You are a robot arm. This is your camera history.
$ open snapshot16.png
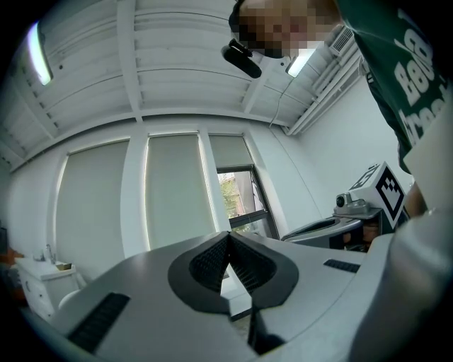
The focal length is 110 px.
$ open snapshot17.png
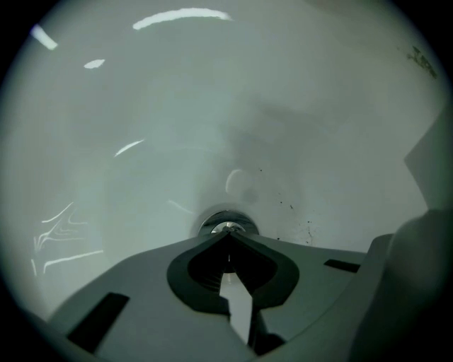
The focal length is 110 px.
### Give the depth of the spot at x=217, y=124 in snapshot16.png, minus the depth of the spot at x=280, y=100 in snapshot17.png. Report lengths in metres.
1.37 m

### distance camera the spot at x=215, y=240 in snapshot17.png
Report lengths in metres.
0.09 m

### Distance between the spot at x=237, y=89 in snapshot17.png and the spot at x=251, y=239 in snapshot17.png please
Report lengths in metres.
0.34 m

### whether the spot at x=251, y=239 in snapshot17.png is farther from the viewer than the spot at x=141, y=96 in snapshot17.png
Nope

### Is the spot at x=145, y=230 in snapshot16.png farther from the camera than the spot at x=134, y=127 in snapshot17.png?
Yep

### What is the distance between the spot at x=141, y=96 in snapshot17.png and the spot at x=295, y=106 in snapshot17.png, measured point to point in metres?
0.46 m

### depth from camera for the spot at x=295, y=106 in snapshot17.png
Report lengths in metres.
0.25 m

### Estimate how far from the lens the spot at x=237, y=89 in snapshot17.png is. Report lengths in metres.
0.24 m

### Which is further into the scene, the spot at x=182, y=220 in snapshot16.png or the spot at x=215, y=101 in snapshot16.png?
The spot at x=215, y=101 in snapshot16.png

